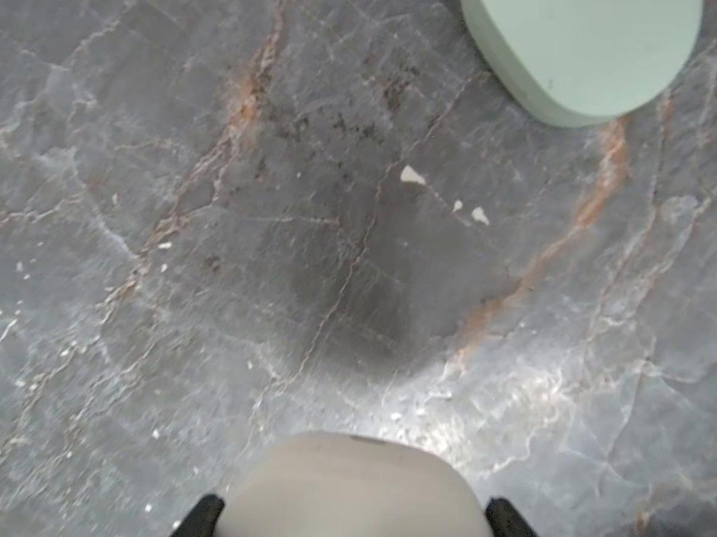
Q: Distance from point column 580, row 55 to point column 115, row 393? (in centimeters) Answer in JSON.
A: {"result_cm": 17.9}
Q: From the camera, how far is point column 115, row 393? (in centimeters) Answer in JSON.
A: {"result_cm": 15.0}
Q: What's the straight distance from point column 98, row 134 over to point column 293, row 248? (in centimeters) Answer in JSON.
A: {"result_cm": 7.4}
